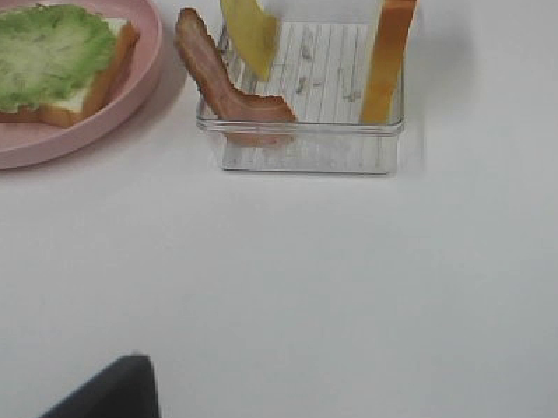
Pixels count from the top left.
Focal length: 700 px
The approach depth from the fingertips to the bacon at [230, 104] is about 35.3 cm.
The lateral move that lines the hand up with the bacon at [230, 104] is 8.8 cm left.
